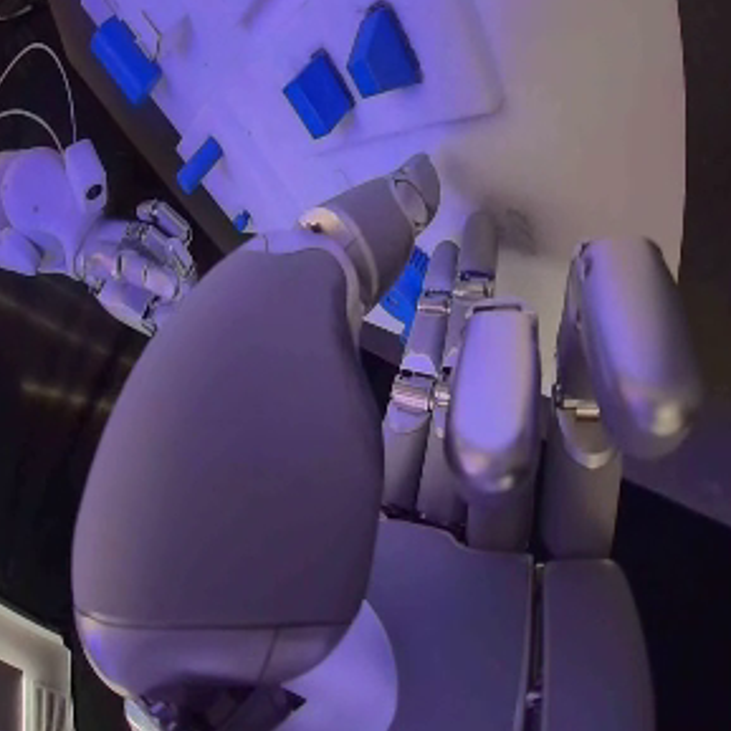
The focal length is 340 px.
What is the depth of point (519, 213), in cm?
12.8
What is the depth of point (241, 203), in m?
0.30
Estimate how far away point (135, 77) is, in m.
0.22
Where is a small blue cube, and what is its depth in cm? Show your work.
Position in the image: (319, 94)
Endpoints: (303, 69), (337, 122)
Size in pixels = √((337 − 303)² + (122 − 69)²) = 63 px
True size ≈ 2.2 cm
Depth = focal length × true size ÷ size in pixels = 340 × 2.2 ÷ 63 = 11.9 cm
